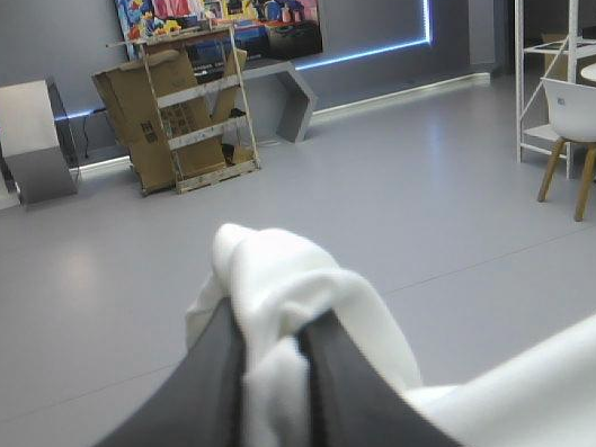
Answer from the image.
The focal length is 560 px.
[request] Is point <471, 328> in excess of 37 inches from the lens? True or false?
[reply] true
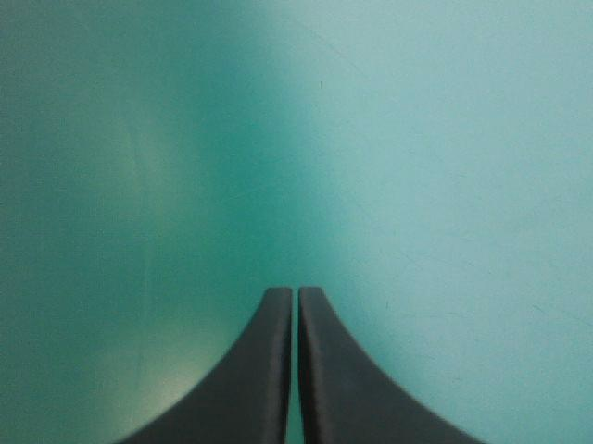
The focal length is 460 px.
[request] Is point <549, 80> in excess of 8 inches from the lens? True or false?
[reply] true
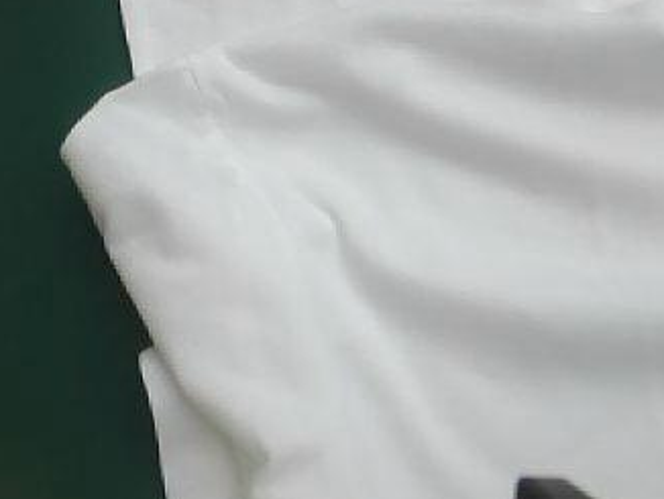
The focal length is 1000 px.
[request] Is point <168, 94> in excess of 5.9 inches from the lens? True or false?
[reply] true
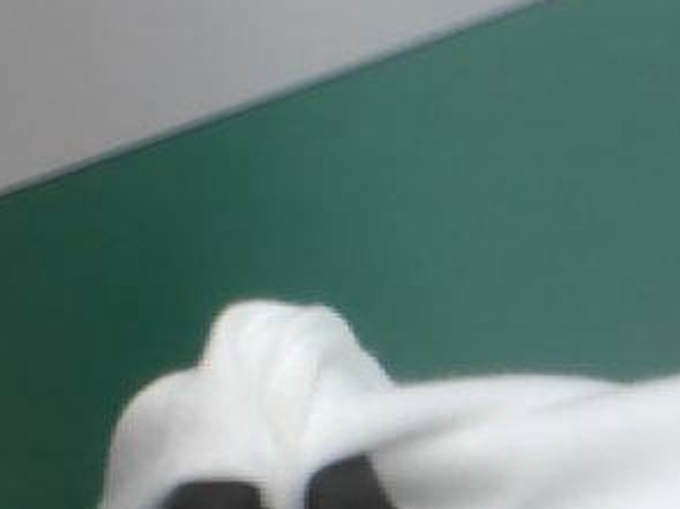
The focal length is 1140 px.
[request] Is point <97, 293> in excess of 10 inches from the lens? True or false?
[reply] true
